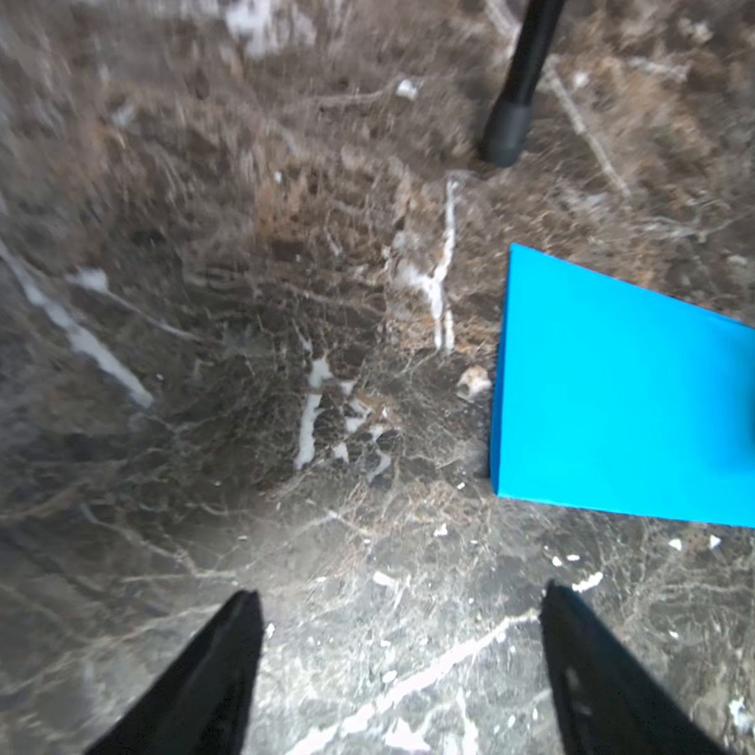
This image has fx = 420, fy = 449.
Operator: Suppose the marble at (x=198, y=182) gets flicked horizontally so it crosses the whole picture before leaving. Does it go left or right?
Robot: right
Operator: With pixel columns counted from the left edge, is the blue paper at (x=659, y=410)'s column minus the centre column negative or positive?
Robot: positive
